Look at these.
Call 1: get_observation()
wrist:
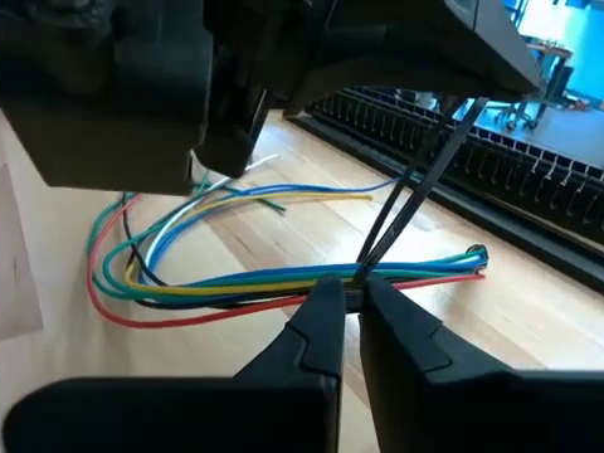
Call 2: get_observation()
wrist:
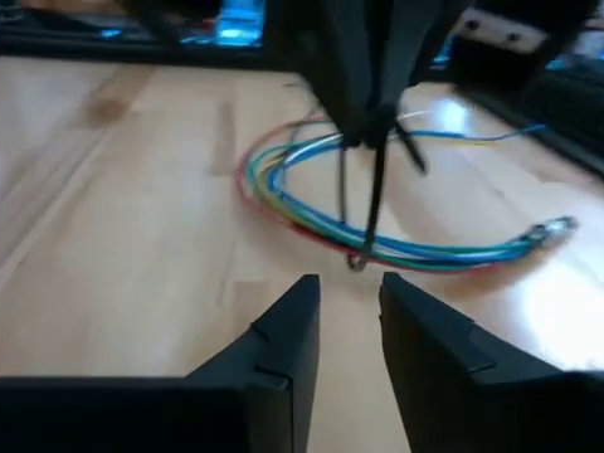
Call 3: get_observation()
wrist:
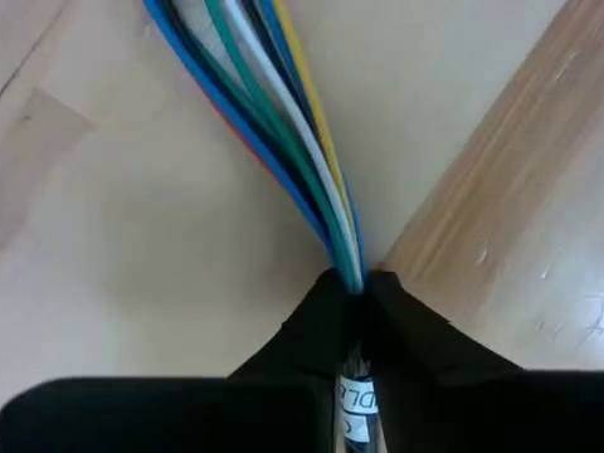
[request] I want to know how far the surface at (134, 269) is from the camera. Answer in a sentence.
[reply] Along the camera's viewing axis, the surface at (134, 269) is 96 mm out.
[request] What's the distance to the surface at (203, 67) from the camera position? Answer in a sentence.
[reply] Looking through the camera, the surface at (203, 67) is about 87 mm away.
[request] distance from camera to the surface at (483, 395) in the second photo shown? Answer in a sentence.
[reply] Relative to the camera, the surface at (483, 395) in the second photo shown sits at a depth of 52 mm.
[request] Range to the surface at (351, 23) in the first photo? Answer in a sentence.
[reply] The surface at (351, 23) in the first photo has a depth from the camera of 118 mm.
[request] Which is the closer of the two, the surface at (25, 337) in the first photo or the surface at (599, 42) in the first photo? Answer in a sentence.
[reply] Of the surface at (25, 337) in the first photo and the surface at (599, 42) in the first photo, the shallower in depth is the surface at (25, 337) in the first photo.
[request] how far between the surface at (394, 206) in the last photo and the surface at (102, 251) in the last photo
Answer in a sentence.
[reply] The surface at (394, 206) in the last photo and the surface at (102, 251) in the last photo are 67 mm apart.
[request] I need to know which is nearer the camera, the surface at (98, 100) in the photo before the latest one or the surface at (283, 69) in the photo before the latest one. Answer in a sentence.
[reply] Between the surface at (98, 100) in the photo before the latest one and the surface at (283, 69) in the photo before the latest one, the one more in the foreground is the surface at (98, 100) in the photo before the latest one.
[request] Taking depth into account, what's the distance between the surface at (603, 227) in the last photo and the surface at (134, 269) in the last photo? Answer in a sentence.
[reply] The real-world distance between the surface at (603, 227) in the last photo and the surface at (134, 269) in the last photo is approximately 109 mm.
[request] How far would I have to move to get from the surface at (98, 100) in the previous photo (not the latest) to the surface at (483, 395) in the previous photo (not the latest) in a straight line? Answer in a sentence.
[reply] The distance from the surface at (98, 100) in the previous photo (not the latest) to the surface at (483, 395) in the previous photo (not the latest) is 417 mm.
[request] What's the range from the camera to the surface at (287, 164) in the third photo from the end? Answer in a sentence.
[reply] Looking through the camera, the surface at (287, 164) in the third photo from the end is about 361 mm away.
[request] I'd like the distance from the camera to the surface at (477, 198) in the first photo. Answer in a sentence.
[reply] The surface at (477, 198) in the first photo has a depth from the camera of 360 mm.
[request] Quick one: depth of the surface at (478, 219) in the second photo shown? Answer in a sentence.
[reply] Seen from the camera, the surface at (478, 219) in the second photo shown lies at a depth of 250 mm.
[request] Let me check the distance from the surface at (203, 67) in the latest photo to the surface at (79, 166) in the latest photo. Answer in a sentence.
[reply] The distance of the surface at (203, 67) in the latest photo from the surface at (79, 166) in the latest photo is about 34 mm.
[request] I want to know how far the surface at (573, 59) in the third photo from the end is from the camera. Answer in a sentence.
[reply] The camera is separated from the surface at (573, 59) in the third photo from the end by 3022 mm.
